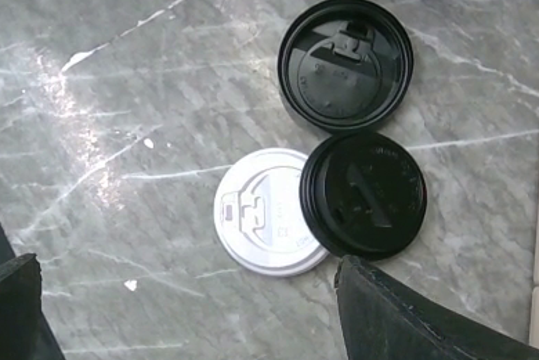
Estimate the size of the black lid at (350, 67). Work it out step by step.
Physical size ≈ 9.2 cm
Endpoints: (285, 34), (404, 94)
Apparent size = √((404 - 285)² + (94 - 34)²) = 133 px
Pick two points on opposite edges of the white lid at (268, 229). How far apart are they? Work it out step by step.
Physical size ≈ 8.6 cm
Endpoints: (252, 154), (279, 276)
Apparent size = √((279 - 252)² + (276 - 154)²) = 125 px
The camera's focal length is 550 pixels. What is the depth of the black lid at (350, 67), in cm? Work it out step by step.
Depth = focal length · physical size / apparent size = 550 · 9.2 / 133 = 38.0 cm
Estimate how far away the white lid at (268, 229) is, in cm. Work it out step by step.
Depth = focal length · physical size / apparent size = 550 · 8.6 / 125 = 37.8 cm
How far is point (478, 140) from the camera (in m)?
0.379
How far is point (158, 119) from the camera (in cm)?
41.0
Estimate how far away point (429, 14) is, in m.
0.386
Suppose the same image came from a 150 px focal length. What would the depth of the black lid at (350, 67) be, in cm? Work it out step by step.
Depth = focal length · physical size / apparent size = 150 · 9.2 / 133 = 10.4 cm
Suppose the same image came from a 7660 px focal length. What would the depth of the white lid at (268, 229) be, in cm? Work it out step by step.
Depth = focal length · physical size / apparent size = 7660 · 8.6 / 125 = 527.0 cm
